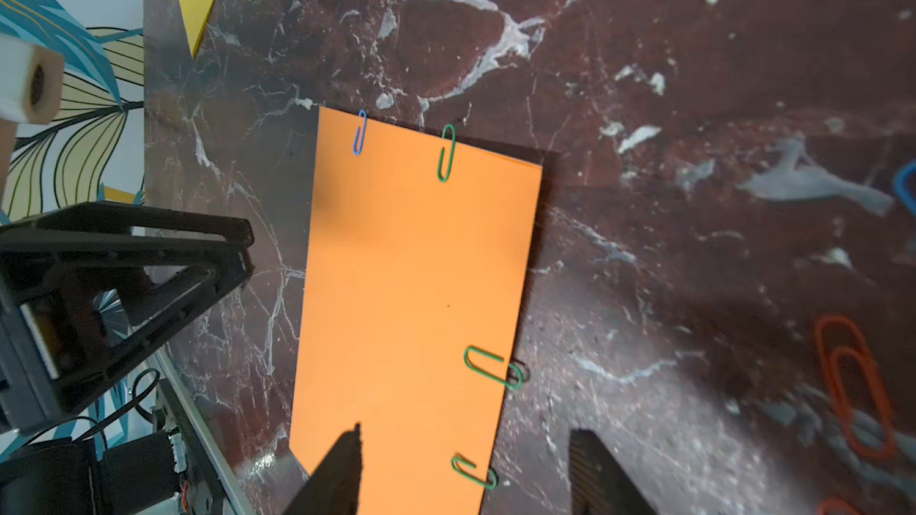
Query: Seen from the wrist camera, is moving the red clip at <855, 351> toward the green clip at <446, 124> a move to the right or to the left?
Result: Left.
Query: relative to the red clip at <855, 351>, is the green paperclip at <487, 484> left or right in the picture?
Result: Left.
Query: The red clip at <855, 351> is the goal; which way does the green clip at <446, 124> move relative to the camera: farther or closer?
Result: Closer.
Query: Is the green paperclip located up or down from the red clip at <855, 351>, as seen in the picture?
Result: Down.
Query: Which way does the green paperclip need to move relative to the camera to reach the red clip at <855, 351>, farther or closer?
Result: Closer.
